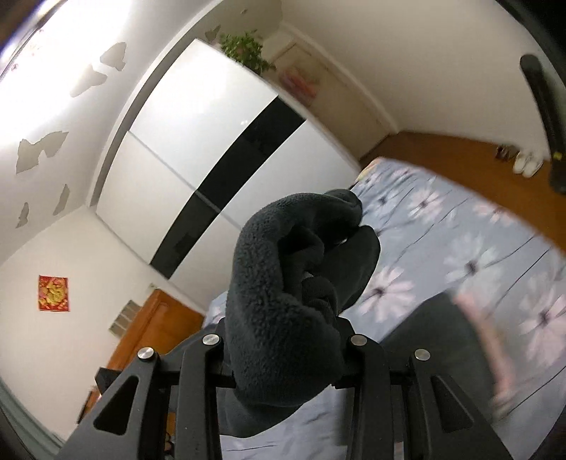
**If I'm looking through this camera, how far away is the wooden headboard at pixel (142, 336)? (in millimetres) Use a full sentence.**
The distance from the camera to the wooden headboard at pixel (142, 336) is 1387 millimetres.

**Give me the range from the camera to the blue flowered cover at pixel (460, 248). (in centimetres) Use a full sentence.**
The camera is separated from the blue flowered cover at pixel (460, 248) by 44.2 centimetres.

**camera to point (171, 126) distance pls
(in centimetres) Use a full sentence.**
Seen from the camera, point (171, 126) lies at a depth of 144.6 centimetres.

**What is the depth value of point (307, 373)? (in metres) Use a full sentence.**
Seen from the camera, point (307, 373) lies at a depth of 0.062 metres.

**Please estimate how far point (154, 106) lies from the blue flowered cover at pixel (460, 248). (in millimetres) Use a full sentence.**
From point (154, 106) to the blue flowered cover at pixel (460, 248) it is 2158 millimetres.

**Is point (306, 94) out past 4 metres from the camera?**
no

